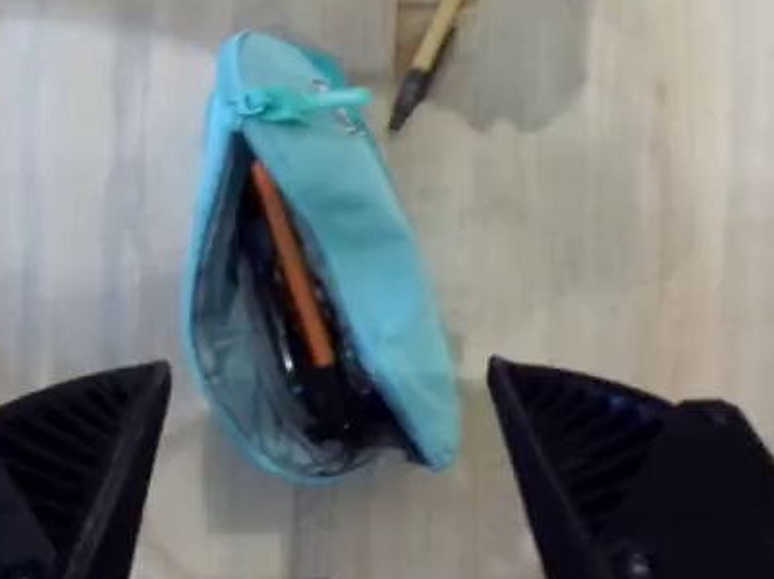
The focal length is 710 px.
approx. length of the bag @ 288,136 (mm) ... 205
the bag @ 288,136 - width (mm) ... 108
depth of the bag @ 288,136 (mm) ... 310
